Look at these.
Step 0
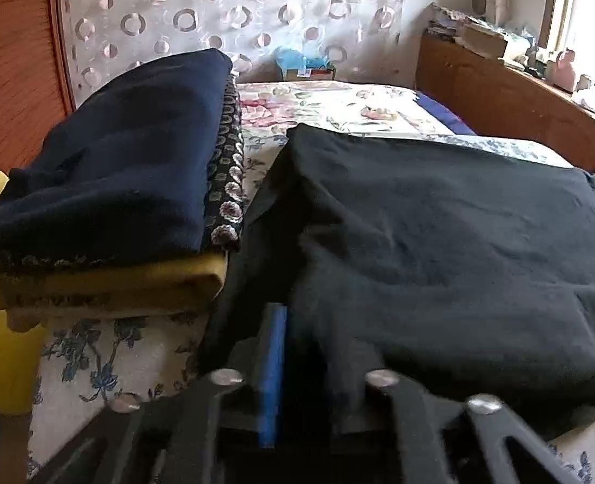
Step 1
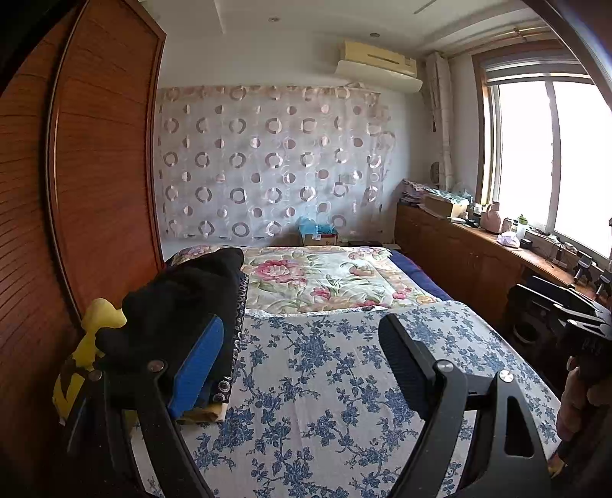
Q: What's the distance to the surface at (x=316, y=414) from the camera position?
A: About 27 cm.
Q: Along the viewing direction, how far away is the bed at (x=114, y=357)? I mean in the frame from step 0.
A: Depth: 17 cm.
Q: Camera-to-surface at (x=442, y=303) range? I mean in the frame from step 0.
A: I'd say 20 cm.
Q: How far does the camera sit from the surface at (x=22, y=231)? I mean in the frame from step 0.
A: It's 14 cm away.
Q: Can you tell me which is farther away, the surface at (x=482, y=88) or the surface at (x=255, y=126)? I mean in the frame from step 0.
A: The more distant is the surface at (x=482, y=88).
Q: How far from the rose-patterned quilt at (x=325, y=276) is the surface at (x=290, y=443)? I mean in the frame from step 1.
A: roughly 104 cm
